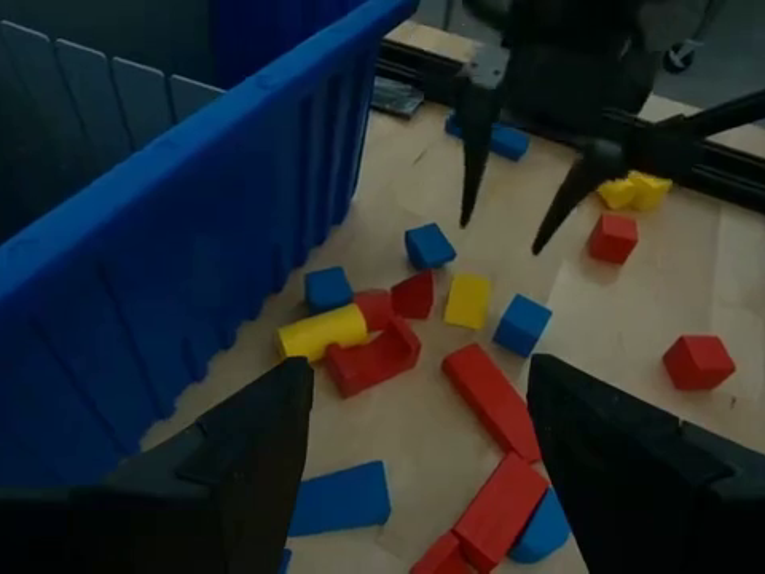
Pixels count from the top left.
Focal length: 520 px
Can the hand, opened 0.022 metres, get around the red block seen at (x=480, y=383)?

no

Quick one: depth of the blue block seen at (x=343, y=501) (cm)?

30.2 centimetres

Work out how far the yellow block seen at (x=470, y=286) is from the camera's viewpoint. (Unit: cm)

41.7 centimetres

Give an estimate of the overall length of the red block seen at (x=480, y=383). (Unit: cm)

9.0 centimetres

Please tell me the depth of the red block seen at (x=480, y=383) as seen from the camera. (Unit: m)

0.360 metres

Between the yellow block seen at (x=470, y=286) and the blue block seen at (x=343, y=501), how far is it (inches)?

7.7 inches

